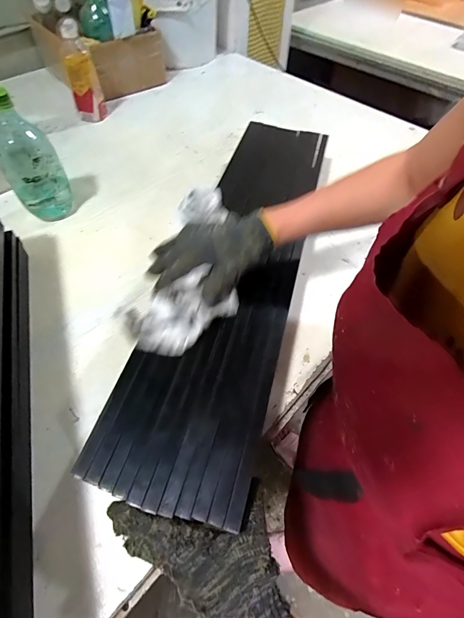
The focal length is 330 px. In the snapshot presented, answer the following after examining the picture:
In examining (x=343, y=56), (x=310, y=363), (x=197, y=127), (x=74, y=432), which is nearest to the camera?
(x=74, y=432)

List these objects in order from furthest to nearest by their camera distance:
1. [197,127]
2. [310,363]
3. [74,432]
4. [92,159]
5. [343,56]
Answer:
[343,56]
[197,127]
[92,159]
[310,363]
[74,432]

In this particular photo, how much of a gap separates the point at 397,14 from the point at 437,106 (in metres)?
0.54

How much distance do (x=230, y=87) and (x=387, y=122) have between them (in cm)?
47.8

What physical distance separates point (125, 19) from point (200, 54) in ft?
0.96

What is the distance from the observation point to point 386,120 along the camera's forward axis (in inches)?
35.56

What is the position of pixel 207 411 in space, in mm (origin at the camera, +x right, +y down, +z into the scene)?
(-26, 110, 348)

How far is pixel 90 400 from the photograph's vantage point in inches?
16.80

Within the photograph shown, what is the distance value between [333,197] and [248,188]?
225 millimetres

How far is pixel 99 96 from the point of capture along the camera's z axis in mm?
818

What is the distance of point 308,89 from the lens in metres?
1.03

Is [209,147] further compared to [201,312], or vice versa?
[209,147]

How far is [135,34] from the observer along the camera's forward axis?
87.4cm

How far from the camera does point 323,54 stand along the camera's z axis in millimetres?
1467

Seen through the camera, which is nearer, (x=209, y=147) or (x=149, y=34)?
(x=209, y=147)

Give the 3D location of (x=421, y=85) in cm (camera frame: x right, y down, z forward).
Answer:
(81.6, -96.3, 141.0)

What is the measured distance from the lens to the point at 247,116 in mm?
886

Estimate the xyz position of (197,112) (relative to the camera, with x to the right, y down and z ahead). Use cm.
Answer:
(-9.5, -54.2, 89.9)

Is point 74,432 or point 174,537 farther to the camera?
point 74,432

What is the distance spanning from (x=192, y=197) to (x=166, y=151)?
390mm

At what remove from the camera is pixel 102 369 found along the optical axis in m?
0.46

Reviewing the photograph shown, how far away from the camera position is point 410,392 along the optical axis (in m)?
0.17

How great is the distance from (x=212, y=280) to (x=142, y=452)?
202 mm
